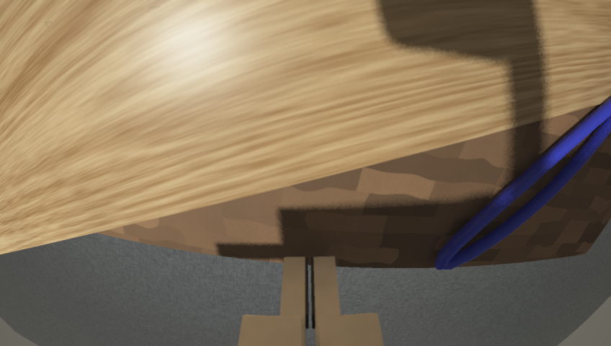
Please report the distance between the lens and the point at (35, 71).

6.5 cm

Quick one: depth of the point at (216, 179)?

9.0 cm

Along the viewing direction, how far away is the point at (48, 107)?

7.3 cm

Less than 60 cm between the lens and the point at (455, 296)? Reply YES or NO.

NO

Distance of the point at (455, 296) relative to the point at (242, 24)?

166.7 cm

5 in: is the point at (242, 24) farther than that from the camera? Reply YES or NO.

NO

